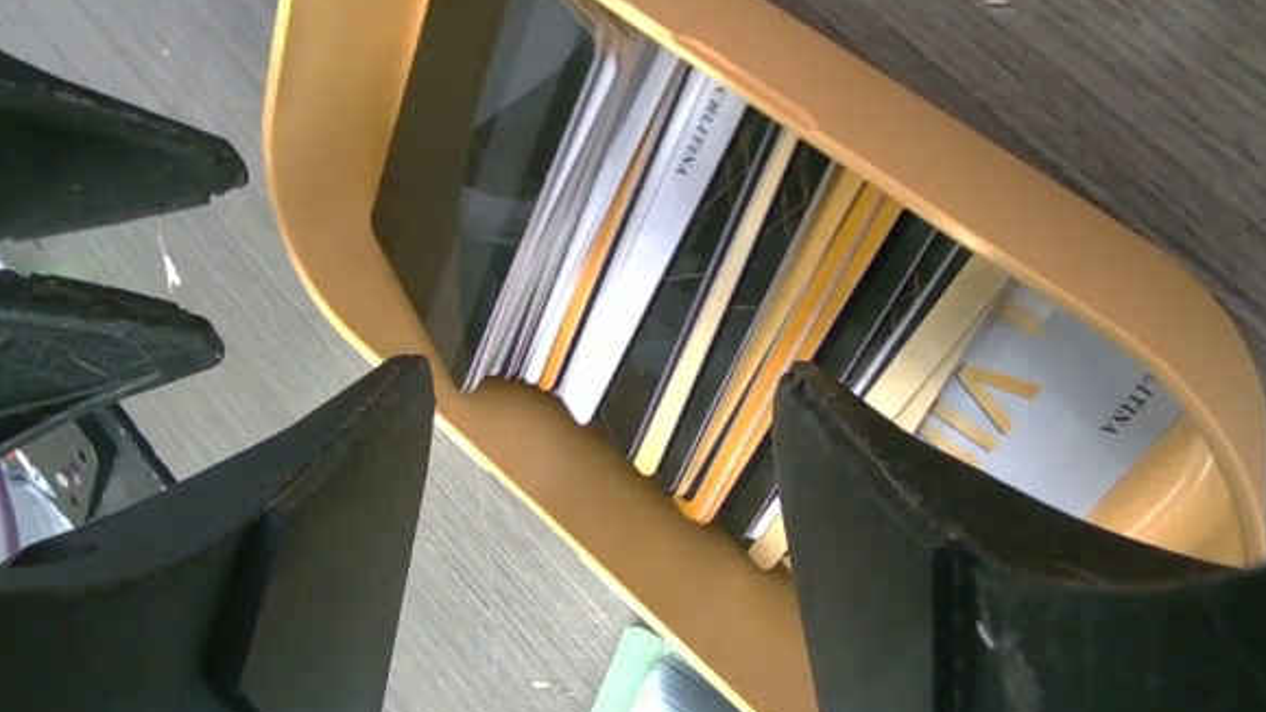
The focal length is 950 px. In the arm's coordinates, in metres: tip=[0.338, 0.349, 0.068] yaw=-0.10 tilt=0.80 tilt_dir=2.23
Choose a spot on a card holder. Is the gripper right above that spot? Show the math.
Card holder: at (1188, 503)
Where the gripper would land: (683, 326)
Error right in the image ≈ 0.081 m
Error up in the image ≈ -0.016 m
Image right, in the arm's axes = (cos(yaw), sin(yaw)) = (cos(-0.10), sin(-0.10)) = (0.995, -0.100)
Image up, in the arm's axes = (-sin(yaw), cos(yaw)) = (0.100, 0.995)
Move = error right × image right + error up × image up = 0.081 × (0.995, -0.100) + (-0.016) × (0.100, 0.995) = (0.079, -0.024) m
New position = tip + move = (0.338, 0.349) + (0.079, -0.024) = (0.417, 0.325) m
Length of the move = √(0.079² + (-0.024)²) = 0.083 m
Lined up (within 0.02 m)? 0.083 ≥ 0.02, so no
